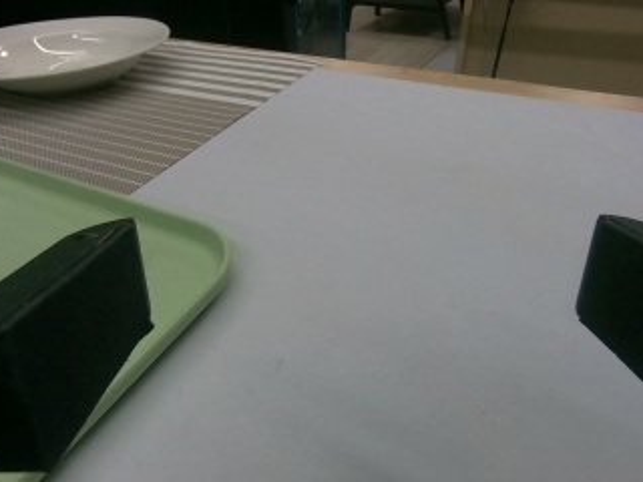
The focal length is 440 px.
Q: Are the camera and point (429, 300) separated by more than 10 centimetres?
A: Yes
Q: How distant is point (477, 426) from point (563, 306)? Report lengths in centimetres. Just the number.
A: 7.6
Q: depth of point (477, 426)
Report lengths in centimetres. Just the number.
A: 15.1
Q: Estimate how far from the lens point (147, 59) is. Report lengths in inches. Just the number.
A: 19.7
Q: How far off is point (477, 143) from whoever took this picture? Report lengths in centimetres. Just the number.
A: 31.8
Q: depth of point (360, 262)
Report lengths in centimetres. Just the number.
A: 22.2
